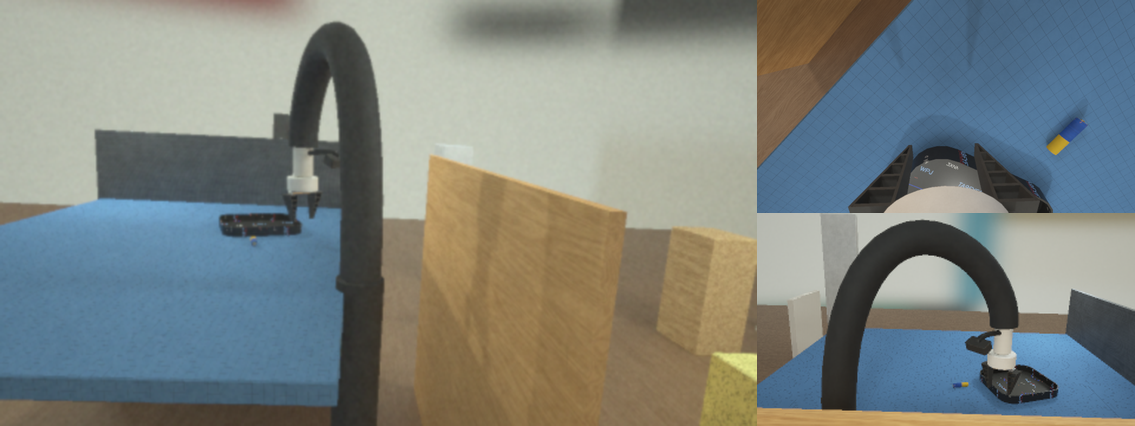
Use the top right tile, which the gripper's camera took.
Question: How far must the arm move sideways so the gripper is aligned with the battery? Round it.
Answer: right by 0.15m

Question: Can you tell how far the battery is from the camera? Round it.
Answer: 0.22m

